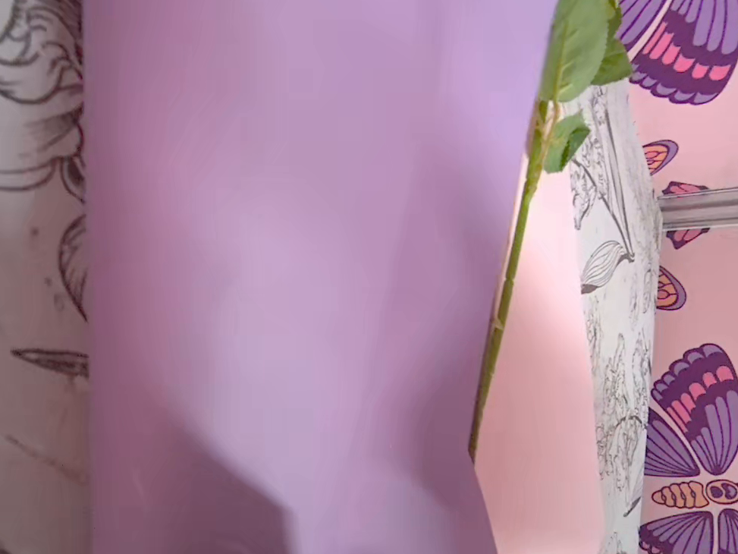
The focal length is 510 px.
Question: How much greater is the camera distance to the point at column 671, row 379 than to the point at column 593, row 282?
Answer: 0.281 m, approximately.

Question: Between the point at column 668, row 496 and the point at column 67, row 306, which is nearer the lens?
Answer: The point at column 67, row 306 is closer.

Question: If I'm looking through this camera, how far away is the point at column 576, row 262?
Answer: Depth: 0.404 m.

Question: Of the two, the point at column 730, row 77 and the point at column 611, row 268, which is closest to the camera?
Answer: That would be the point at column 611, row 268.

Question: Please give distance of the point at column 576, row 262 from the point at column 671, row 379.
Answer: ~0.426 m

